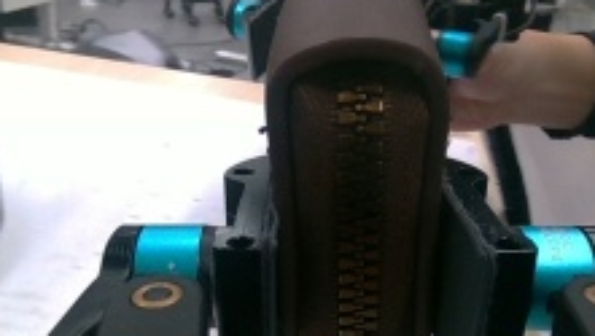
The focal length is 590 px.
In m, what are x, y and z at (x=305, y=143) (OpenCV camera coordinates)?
(0.001, -0.003, 0.084)

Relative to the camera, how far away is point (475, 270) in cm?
7.9

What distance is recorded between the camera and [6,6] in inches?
90.16

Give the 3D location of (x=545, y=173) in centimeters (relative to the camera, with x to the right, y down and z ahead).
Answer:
(88.4, 2.1, 208.0)

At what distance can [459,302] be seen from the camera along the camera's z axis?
3.31 inches

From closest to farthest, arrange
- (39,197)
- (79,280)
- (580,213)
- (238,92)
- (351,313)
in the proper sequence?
(351,313) → (79,280) → (39,197) → (238,92) → (580,213)

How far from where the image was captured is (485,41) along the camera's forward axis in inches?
8.57

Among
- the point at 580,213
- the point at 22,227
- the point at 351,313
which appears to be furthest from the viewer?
the point at 580,213

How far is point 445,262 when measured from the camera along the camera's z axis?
89 millimetres

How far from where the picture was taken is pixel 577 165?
218.0 cm

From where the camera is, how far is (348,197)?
0.09 metres

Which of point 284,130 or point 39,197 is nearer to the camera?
point 284,130

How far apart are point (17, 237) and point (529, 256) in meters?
0.30

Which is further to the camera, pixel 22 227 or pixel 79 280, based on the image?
pixel 22 227

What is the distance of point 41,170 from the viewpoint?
384 mm

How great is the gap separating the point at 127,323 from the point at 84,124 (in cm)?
42.2

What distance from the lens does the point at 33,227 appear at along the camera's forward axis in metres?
0.33

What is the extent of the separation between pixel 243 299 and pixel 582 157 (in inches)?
96.37

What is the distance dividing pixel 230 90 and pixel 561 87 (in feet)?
1.08

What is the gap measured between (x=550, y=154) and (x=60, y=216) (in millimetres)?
2209

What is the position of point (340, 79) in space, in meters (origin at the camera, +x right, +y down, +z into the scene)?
(0.006, -0.012, 0.081)

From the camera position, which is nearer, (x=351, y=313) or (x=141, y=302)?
(x=141, y=302)
